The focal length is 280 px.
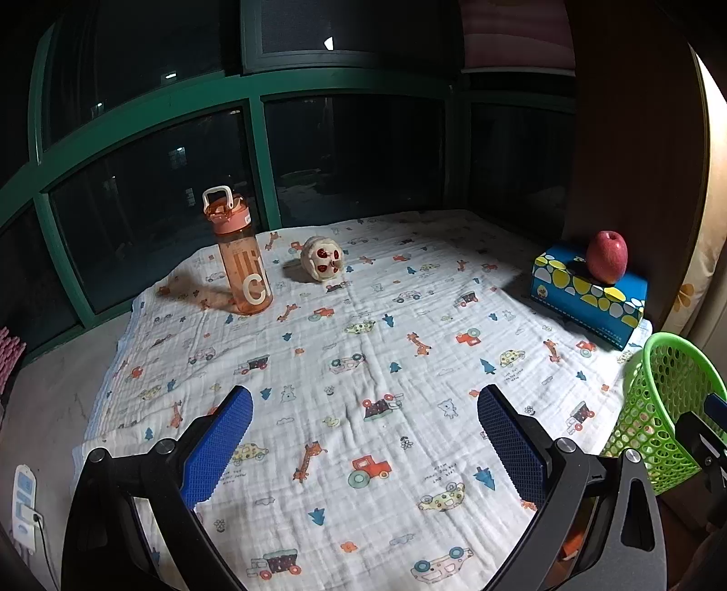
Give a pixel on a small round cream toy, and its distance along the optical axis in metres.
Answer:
[321, 258], 0.525 metres

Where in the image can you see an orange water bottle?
(239, 255)

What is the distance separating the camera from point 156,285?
576 millimetres

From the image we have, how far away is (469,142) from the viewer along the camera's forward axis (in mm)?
766

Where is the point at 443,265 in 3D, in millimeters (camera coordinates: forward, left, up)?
(583, -174, 94)

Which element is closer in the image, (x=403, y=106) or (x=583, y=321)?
(x=583, y=321)

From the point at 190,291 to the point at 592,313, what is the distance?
2.724 ft

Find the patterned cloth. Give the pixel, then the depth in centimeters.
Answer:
(346, 364), 38.0 centimeters

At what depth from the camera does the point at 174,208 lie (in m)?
0.532

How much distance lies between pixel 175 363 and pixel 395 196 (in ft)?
2.405

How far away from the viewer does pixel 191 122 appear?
0.441 meters

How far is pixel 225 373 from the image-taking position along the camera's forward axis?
375mm

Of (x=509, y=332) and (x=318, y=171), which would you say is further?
(x=318, y=171)

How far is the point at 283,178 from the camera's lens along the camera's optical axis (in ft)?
2.059

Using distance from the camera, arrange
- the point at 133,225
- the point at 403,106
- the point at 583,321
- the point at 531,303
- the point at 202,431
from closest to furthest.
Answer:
1. the point at 202,431
2. the point at 583,321
3. the point at 531,303
4. the point at 133,225
5. the point at 403,106

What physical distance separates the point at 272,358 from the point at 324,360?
0.265 ft

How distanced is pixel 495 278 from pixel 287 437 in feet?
1.570

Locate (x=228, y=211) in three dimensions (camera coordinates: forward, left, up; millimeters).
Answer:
(376, 206, 150)

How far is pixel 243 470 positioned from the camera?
252 mm

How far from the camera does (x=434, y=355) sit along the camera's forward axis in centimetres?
37.9
